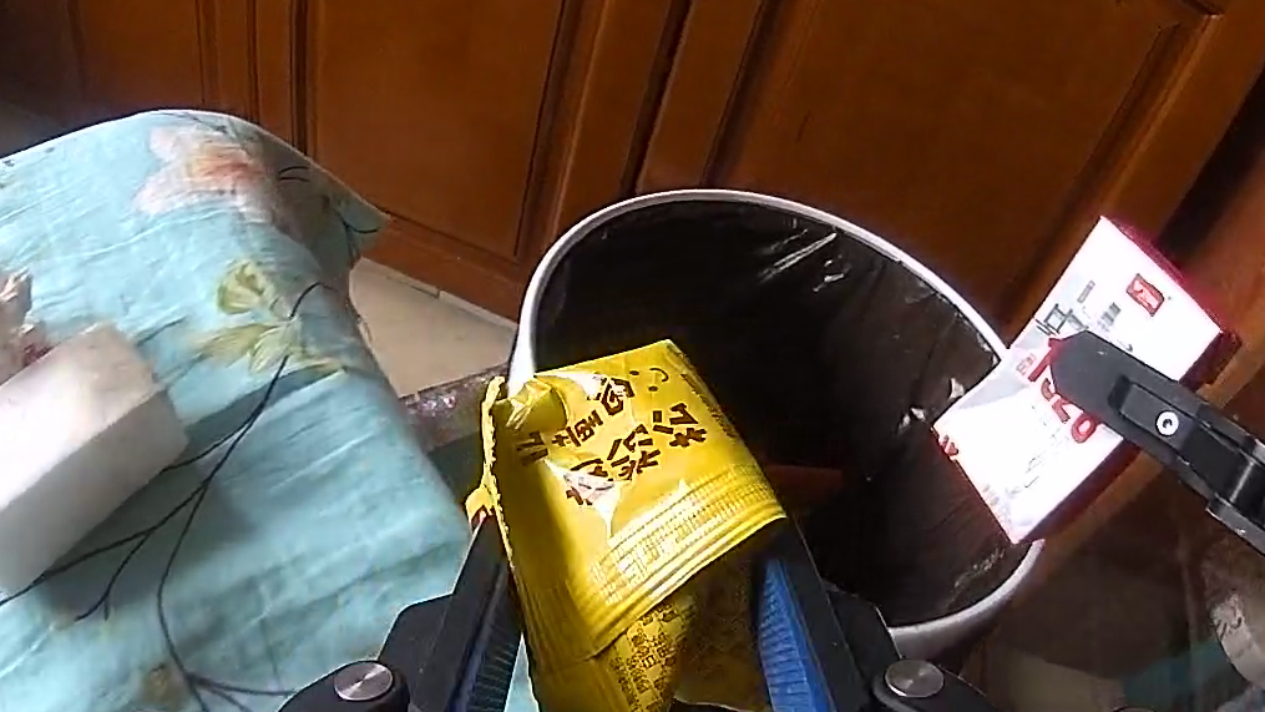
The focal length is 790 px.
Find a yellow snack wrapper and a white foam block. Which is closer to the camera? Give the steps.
Yellow snack wrapper: at (623, 490), depth ≈ 11.0 cm
White foam block: at (41, 457), depth ≈ 17.0 cm
Comparison: 11.0 < 17.0
Closer: yellow snack wrapper
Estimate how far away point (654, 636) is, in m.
0.100
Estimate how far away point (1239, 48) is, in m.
0.454
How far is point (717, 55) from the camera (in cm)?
60.5
